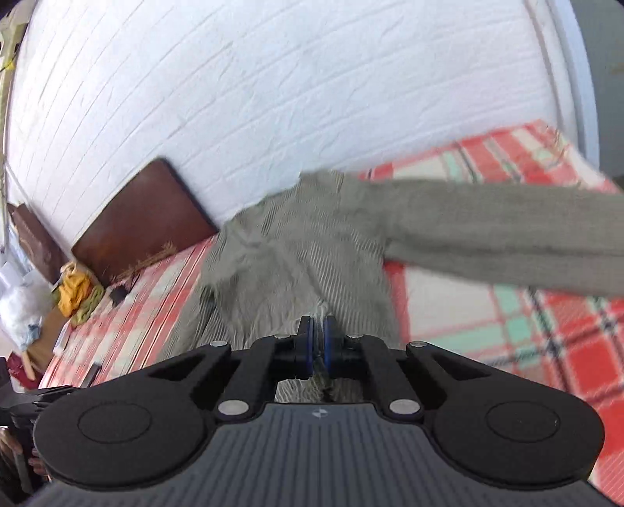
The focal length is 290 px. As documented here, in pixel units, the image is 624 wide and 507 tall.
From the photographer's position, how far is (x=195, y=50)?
16.59 inches

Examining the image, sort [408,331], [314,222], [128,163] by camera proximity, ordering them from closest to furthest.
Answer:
[408,331] → [314,222] → [128,163]

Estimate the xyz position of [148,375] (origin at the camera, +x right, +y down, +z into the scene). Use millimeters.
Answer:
(-47, 33, 66)

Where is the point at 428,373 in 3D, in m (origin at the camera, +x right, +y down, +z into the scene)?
(0.029, 0.032, 0.071)

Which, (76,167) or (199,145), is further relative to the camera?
(76,167)

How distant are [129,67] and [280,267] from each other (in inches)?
22.26

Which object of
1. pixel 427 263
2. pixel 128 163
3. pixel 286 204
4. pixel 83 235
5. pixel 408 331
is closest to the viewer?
pixel 408 331

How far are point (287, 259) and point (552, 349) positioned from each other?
319 millimetres

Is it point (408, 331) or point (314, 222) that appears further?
point (314, 222)

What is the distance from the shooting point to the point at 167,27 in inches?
15.17

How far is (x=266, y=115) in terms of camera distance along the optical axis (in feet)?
1.644

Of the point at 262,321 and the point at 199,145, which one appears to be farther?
the point at 199,145

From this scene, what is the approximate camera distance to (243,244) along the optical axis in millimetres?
499

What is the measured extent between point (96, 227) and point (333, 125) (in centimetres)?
85.4

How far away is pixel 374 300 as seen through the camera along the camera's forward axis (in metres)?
0.259

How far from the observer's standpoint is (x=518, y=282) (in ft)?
0.659

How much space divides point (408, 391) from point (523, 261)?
0.211 metres

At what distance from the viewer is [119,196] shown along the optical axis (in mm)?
681

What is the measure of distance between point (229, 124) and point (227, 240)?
9.16 inches

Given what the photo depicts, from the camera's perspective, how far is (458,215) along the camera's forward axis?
277 millimetres

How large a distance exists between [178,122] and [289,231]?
1.203 ft

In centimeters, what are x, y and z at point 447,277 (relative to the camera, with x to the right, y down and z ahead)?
(11.6, 2.0, 24.9)

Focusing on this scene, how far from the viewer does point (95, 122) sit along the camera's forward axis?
54.4 centimetres
